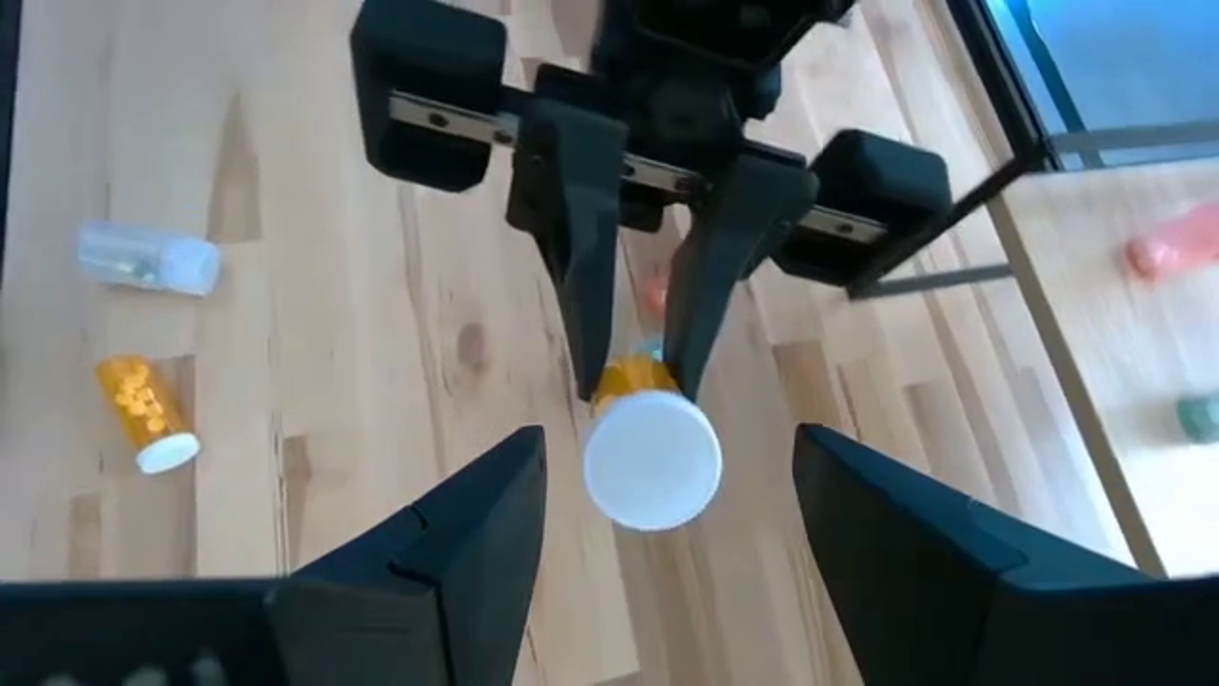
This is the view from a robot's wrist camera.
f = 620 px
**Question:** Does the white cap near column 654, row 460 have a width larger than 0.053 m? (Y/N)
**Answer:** N

